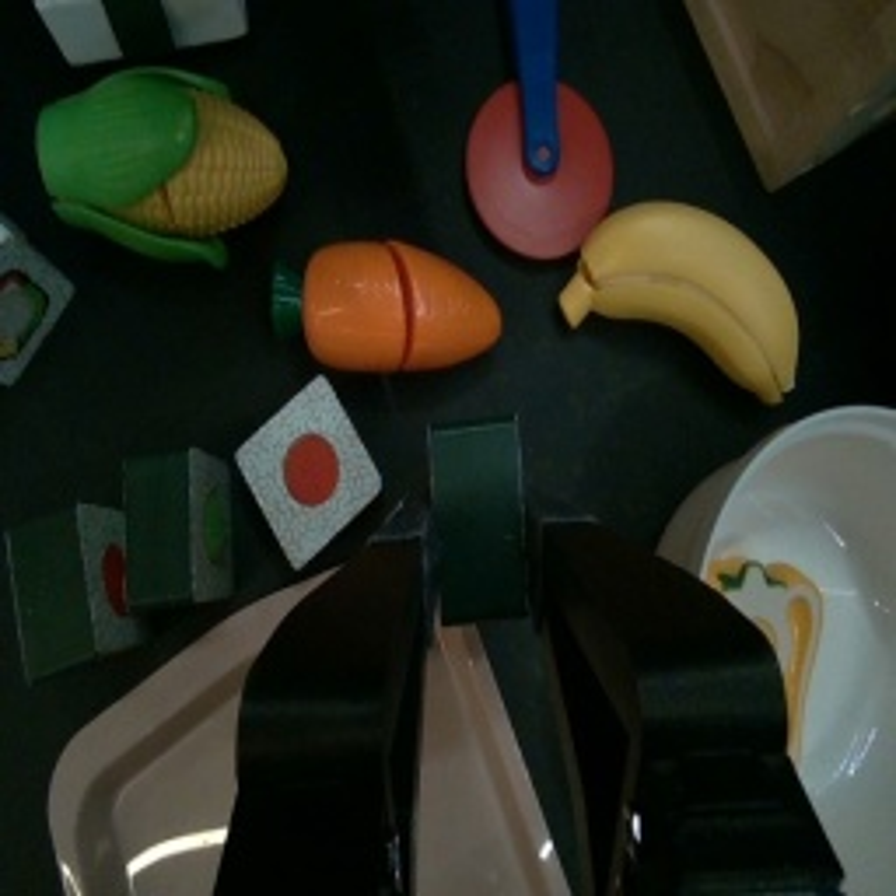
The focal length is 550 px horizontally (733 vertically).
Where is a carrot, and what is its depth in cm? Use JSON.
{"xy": [393, 306], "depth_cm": 17.2}
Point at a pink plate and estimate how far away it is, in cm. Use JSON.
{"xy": [145, 778], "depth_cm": 17.7}
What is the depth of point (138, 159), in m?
0.17
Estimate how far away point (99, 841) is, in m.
0.17
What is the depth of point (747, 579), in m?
0.17
